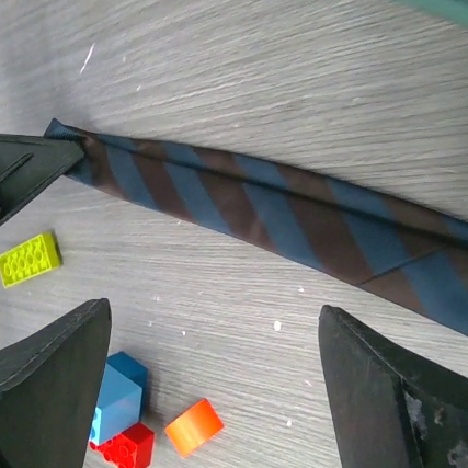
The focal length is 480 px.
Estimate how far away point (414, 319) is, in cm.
23.1
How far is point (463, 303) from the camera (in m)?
0.205
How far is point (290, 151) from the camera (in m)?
0.259
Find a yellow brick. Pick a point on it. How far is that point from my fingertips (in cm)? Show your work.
Where the fingertips would meet: pixel (211, 312), depth ≈ 14.9 cm
Yellow brick: pixel (32, 258), depth ≈ 43.3 cm
Forward = object depth − fingertip depth = 43.3 − 14.9 = 28.4 cm
Right of the fingertips ≈ -16.9 cm
Down from the fingertips ≈ -1.8 cm
Straight-line distance = √(forward² + right² + down²) = √(28.4² + (-16.9)² + (-1.8)²) = 33.1 cm
